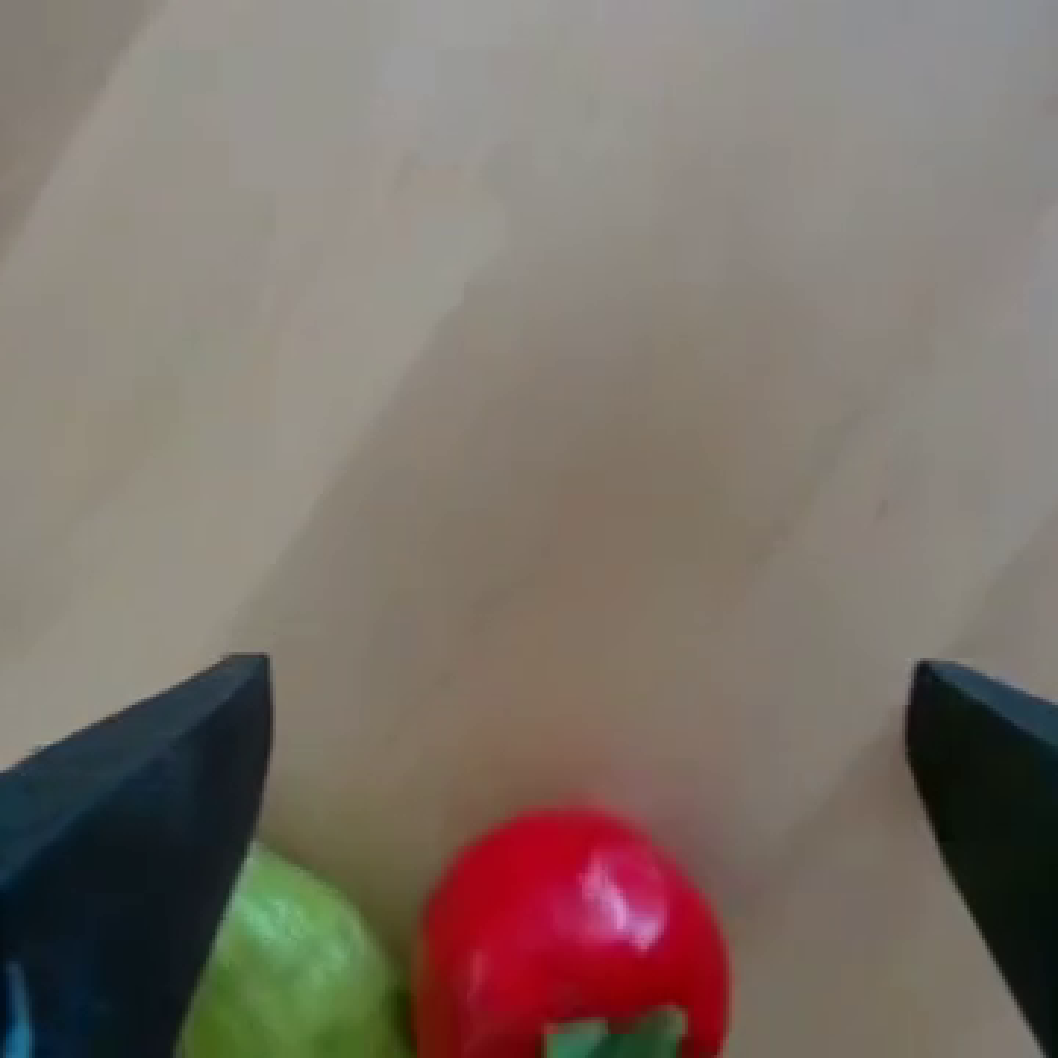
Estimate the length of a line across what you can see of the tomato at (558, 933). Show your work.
Real span ≈ 6.4 cm
Opposite edges: (421, 933), (721, 933)
Span in the image = 721 - 421 = 300 px
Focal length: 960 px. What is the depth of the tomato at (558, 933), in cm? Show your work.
Depth = focal length × real span / span in the image = 960 × 6.4 / 300 = 20.5 cm
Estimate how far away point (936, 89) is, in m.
0.211
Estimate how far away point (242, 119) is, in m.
0.215
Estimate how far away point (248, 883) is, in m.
0.207
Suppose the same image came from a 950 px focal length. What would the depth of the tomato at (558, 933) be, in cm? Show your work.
Depth = focal length × real span / span in the image = 950 × 6.4 / 300 = 20.3 cm
